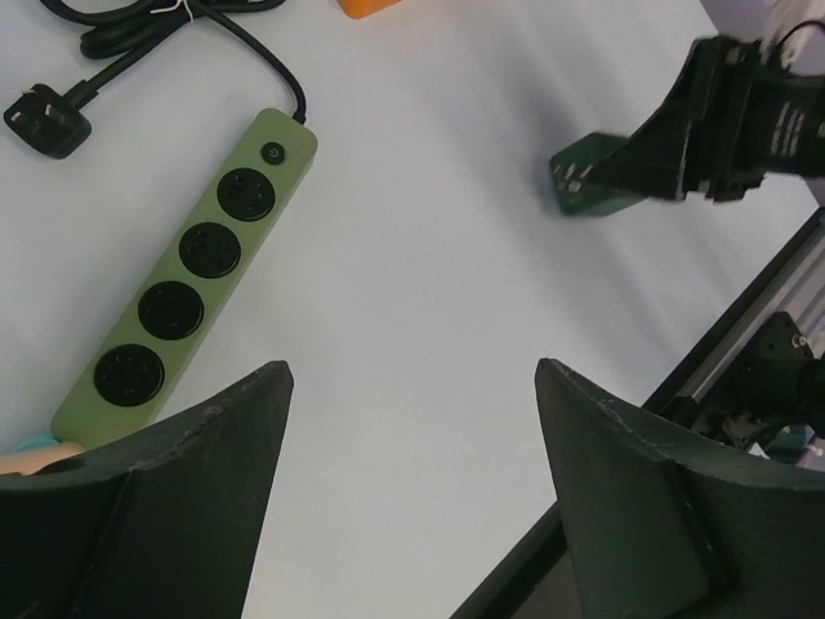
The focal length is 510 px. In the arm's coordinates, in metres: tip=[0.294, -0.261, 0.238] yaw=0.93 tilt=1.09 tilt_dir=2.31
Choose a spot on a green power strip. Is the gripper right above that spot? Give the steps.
Green power strip: pixel (119, 396)
Where the gripper would land: (303, 390)
Offset right in the image ≈ -0.111 m
Offset up in the image ≈ -0.004 m
Image right, in the arm's axes = (cos(yaw), sin(yaw)) = (cos(0.93), sin(0.93)) = (0.598, 0.802)
Image up, in the arm's axes = (-sin(yaw), cos(yaw)) = (-0.802, 0.598)
Move = offset right × image right + offset up × image up = -0.111 × (0.598, 0.802) + (-0.004) × (-0.802, 0.598) = (-0.063, -0.091) m
Goal = tip + move = (0.294, -0.261) + (-0.063, -0.091) = (0.231, -0.352) m
Length of the move = √((-0.063)² + (-0.091)²) = 0.111 m
Lined up (within 0.02 m)? 0.111 ≥ 0.02, so no
